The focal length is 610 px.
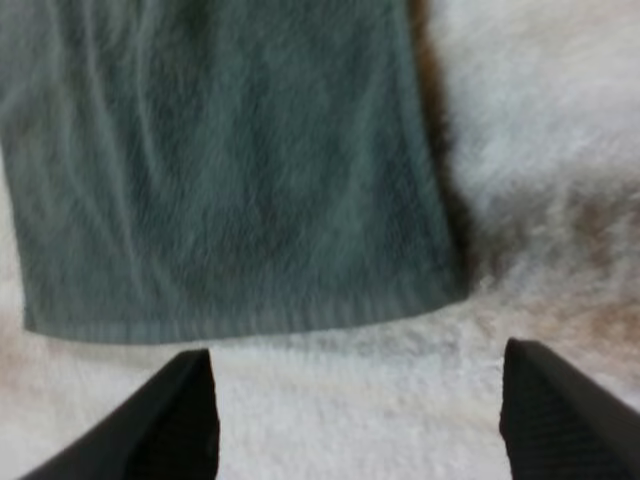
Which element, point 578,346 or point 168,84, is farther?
point 168,84

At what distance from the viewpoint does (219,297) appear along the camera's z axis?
0.849 ft

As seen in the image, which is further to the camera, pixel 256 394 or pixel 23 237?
pixel 23 237

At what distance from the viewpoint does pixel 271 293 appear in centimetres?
23.8

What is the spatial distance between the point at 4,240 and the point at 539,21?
343 millimetres

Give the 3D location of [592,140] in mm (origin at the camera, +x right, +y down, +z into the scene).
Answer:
(69, -29, 160)

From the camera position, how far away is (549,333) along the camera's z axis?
172 millimetres

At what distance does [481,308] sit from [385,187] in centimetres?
4.9

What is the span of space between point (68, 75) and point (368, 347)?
0.720 feet

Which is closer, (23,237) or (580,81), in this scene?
(580,81)

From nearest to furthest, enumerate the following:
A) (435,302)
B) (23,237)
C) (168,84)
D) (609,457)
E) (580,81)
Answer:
(609,457) < (580,81) < (435,302) < (168,84) < (23,237)

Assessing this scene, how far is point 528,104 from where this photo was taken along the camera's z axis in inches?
6.70

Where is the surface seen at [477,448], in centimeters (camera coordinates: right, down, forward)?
(4.6, 6.2, 18.9)

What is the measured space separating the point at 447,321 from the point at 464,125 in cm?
6.1

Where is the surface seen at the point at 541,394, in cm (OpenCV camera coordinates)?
(3.5, 2.4, 10.0)

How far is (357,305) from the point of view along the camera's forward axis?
0.696ft

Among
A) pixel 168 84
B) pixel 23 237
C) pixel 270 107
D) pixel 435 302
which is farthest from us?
pixel 23 237

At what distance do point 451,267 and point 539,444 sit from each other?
8.9 cm

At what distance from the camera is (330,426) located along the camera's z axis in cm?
22.8

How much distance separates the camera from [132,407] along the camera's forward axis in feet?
0.299

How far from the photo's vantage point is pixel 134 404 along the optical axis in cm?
9.2

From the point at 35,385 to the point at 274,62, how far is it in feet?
0.897

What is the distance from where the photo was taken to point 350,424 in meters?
0.221
